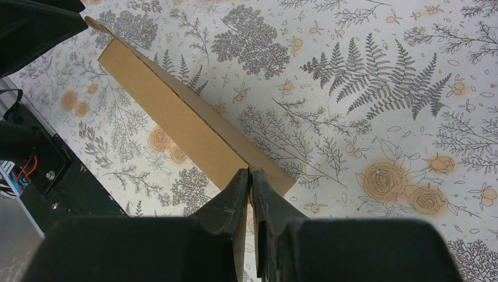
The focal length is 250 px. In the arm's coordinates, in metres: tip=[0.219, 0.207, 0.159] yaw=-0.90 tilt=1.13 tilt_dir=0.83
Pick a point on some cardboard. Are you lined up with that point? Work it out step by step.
Cardboard: pixel (220, 150)
Spot straight below the gripper: (294, 188)
Error right in the picture ≈ -0.028 m
Error up in the picture ≈ 0.021 m
Picture right, in the arm's axes = (cos(yaw), sin(yaw)) = (cos(-0.90), sin(-0.90)) = (0.622, -0.783)
Picture up, in the arm's axes = (-sin(yaw), cos(yaw)) = (0.783, 0.622)
Move = error right × picture right + error up × picture up = -0.028 × (0.622, -0.783) + 0.021 × (0.783, 0.622) = (-0.001, 0.035) m
New position = tip + move = (0.219, 0.207) + (-0.001, 0.035) = (0.218, 0.242) m
Distance to move = √((-0.001)² + 0.035²) = 0.035 m
Lined up (within 0.02 m)? 0.035 ≥ 0.02, so no
